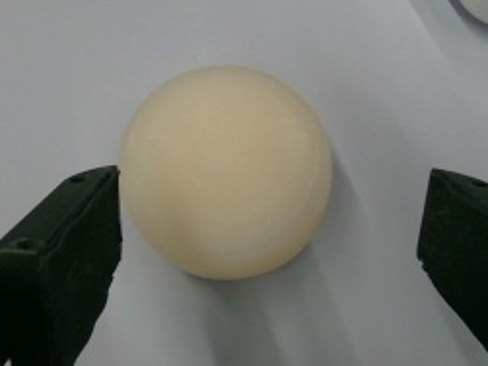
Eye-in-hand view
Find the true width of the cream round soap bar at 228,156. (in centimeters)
Something like 6.5 cm.
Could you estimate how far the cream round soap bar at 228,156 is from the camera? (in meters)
0.119 m, roughly.
